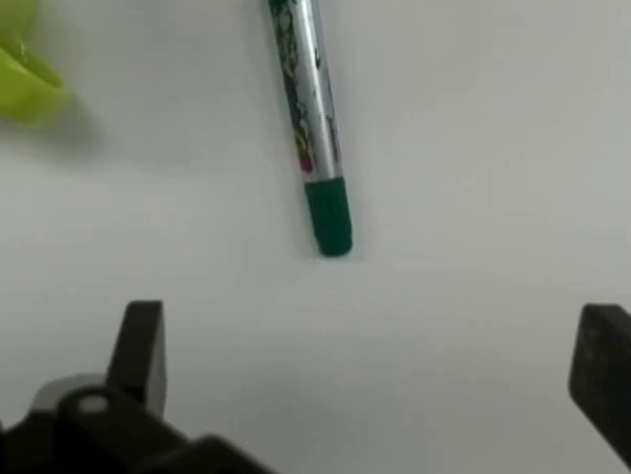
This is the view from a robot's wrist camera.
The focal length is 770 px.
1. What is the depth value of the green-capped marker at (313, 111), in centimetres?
Close to 31.4 cm.
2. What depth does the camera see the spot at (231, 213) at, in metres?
I'd estimate 0.329 m.
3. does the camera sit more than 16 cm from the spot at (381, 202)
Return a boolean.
true
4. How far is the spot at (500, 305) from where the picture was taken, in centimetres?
The depth is 34.7 cm.
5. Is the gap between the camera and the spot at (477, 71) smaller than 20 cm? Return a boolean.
false
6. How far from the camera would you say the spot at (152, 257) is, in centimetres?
It's 32.8 cm away.
